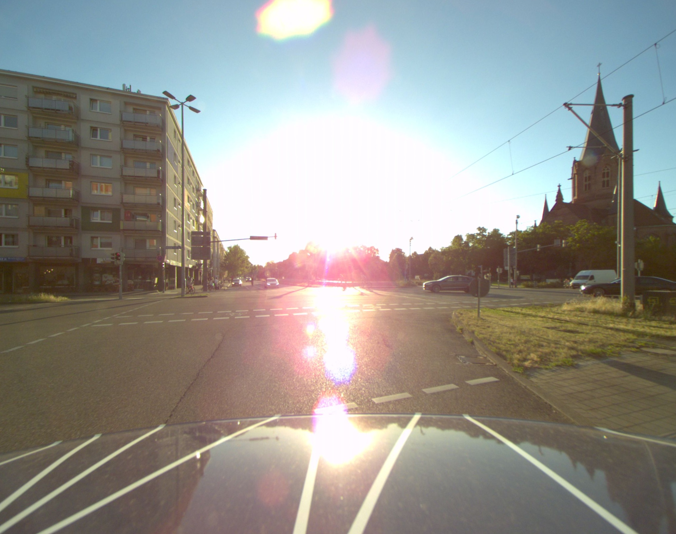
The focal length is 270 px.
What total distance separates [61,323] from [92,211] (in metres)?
24.5

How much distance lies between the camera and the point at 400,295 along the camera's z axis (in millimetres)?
20448

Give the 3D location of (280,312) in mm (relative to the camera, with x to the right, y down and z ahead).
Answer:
(-2496, 1952, 11486)

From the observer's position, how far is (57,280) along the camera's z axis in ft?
103

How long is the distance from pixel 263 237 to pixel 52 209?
20.8 m

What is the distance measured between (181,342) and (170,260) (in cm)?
2813

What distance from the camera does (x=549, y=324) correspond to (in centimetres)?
863

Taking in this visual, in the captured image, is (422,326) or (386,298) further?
(386,298)

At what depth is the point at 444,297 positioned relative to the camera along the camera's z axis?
19257mm

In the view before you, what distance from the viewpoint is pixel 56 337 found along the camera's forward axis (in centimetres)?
722

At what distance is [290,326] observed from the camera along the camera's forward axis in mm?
8449

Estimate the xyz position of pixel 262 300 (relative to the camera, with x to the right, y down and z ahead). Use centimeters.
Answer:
(-464, 209, 1641)

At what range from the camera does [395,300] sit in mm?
16949

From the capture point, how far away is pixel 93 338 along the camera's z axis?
7.02 meters

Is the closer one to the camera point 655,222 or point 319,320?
point 319,320

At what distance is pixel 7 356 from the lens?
5.54 meters

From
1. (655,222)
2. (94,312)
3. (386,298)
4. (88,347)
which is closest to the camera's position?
(88,347)

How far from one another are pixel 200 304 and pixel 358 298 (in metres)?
9.50

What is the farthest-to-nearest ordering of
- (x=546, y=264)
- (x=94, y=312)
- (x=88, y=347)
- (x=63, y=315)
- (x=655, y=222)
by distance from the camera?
(x=655, y=222) → (x=546, y=264) → (x=94, y=312) → (x=63, y=315) → (x=88, y=347)

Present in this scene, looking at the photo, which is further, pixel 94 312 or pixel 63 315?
pixel 94 312

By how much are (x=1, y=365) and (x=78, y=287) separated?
31.8 metres

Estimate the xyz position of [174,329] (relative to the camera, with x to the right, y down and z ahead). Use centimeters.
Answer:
(-512, 194, 818)

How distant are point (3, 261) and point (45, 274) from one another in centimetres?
345
